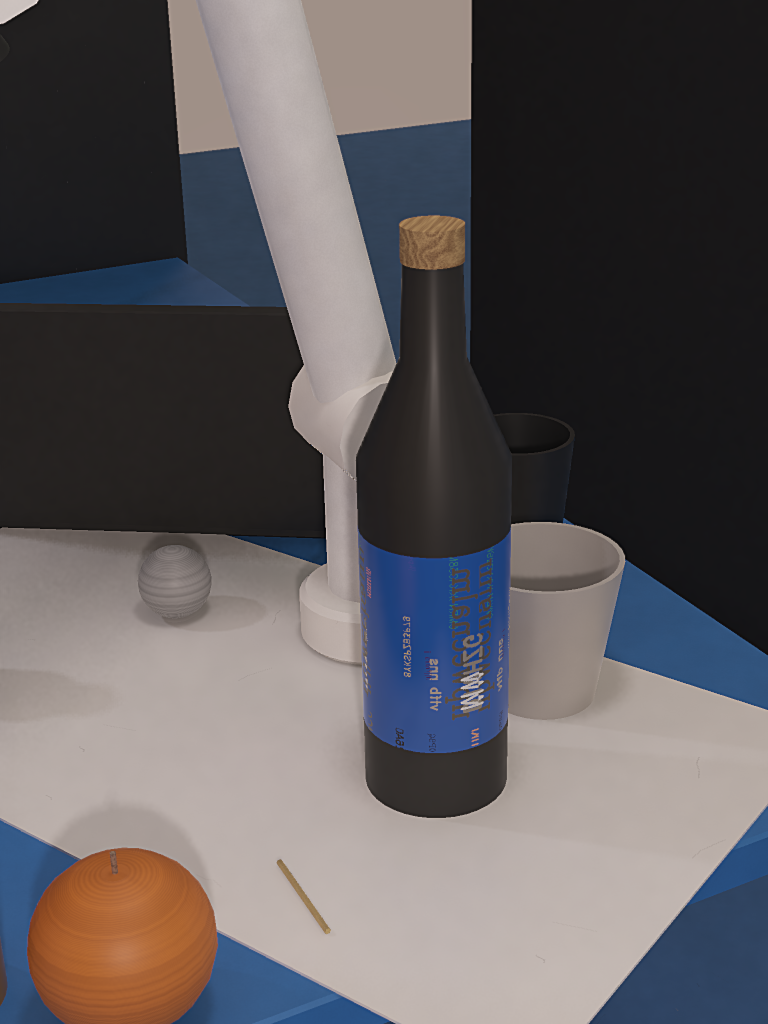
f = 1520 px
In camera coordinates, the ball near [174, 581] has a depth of 0.952 m.
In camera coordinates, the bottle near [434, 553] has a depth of 0.717 m.
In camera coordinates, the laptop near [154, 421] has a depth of 1.014 m.
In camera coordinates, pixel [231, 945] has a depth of 0.700 m.
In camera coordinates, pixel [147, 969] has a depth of 0.612 m.
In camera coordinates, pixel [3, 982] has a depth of 0.670 m.
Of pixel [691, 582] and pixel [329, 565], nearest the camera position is pixel [329, 565].
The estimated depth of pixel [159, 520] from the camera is 1.089 m.
